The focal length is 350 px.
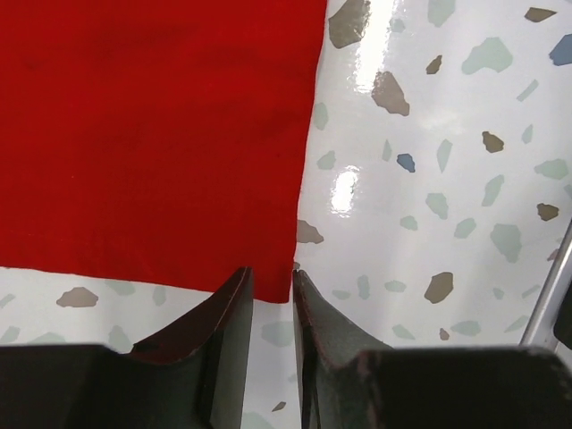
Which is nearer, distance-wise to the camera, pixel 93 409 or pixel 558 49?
pixel 93 409

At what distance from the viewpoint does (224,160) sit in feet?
0.511

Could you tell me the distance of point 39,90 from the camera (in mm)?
142

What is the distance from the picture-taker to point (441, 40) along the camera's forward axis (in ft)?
0.482

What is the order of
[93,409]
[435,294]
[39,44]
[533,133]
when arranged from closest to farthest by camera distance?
[93,409] → [39,44] → [533,133] → [435,294]

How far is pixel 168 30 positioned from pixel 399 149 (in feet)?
0.364

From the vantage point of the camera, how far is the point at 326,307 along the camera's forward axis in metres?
0.098

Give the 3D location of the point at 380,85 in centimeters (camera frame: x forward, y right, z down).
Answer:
(15.1, 3.9, -5.8)

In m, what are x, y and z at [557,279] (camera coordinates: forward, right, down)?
(0.186, 0.144, 0.034)

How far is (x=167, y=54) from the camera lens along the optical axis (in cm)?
14.2

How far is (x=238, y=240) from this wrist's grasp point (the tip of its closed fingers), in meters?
0.030

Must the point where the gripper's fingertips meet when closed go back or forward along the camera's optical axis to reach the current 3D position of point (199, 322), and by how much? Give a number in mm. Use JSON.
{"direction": "back", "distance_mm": 61}

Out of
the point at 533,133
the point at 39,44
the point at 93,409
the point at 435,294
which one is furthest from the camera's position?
the point at 435,294

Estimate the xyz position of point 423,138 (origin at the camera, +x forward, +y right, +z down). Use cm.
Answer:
(15.9, 6.0, -3.6)

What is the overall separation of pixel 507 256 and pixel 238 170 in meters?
0.145

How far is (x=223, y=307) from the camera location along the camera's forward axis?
9.8 centimetres

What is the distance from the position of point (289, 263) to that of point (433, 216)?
2.96 inches

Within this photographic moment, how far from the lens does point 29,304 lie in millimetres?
175

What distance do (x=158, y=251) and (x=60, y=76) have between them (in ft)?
0.278

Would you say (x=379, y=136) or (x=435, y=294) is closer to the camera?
(x=379, y=136)

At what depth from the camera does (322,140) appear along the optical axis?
0.157 metres

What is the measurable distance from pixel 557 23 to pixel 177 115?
167mm

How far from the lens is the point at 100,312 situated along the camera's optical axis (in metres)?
0.178

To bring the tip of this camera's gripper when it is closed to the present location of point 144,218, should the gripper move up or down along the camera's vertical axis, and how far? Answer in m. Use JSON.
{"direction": "up", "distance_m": 0.024}

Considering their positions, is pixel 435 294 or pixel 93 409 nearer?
pixel 93 409

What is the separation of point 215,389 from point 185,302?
10.7cm

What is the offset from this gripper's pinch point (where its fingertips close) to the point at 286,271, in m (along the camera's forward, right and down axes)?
(0.026, 0.006, 0.003)
